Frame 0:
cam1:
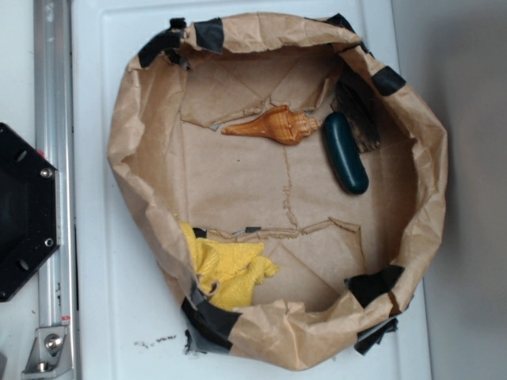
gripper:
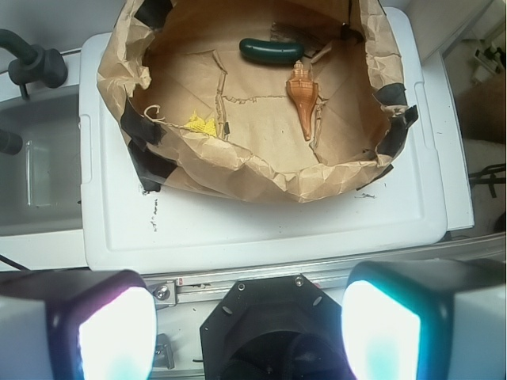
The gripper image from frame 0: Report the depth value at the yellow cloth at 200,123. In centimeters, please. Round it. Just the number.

29

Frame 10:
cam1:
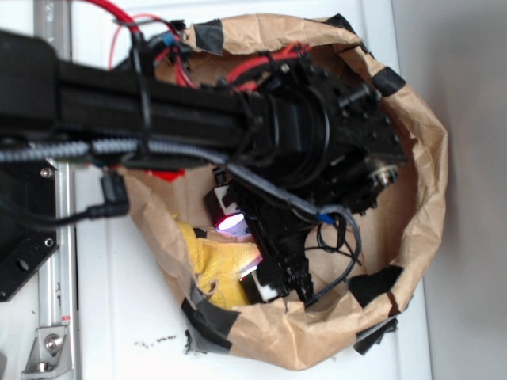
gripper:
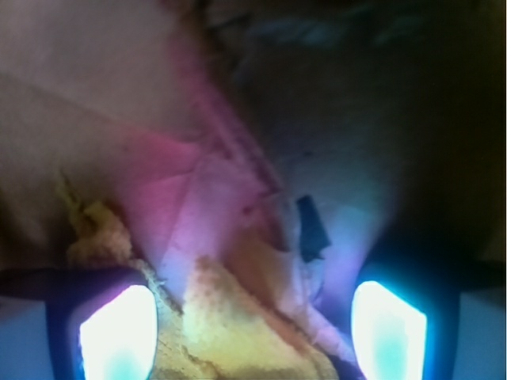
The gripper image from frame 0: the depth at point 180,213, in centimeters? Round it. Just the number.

29

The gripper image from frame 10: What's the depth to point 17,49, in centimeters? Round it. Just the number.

5

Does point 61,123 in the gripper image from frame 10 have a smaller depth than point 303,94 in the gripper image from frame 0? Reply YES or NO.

YES.

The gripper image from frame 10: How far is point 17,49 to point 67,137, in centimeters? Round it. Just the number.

2

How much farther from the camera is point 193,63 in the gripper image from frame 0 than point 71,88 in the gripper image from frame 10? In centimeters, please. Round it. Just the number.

25

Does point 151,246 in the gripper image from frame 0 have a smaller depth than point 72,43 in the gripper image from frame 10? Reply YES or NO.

NO.

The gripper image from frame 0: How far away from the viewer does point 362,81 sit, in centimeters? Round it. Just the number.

29

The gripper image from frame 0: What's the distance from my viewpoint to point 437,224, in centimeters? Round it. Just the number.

28

